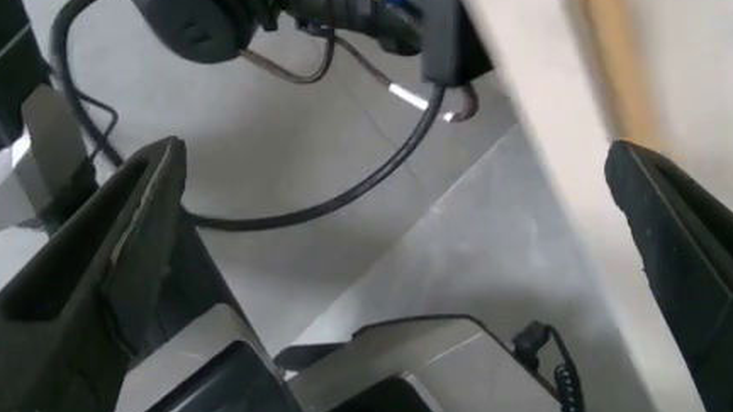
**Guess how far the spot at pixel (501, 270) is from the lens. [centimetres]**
86.7 centimetres.

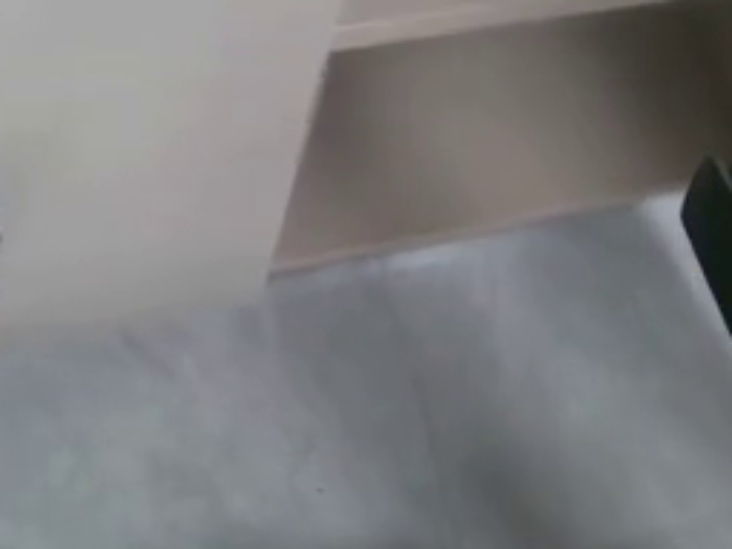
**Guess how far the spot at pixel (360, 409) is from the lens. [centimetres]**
72.0 centimetres.

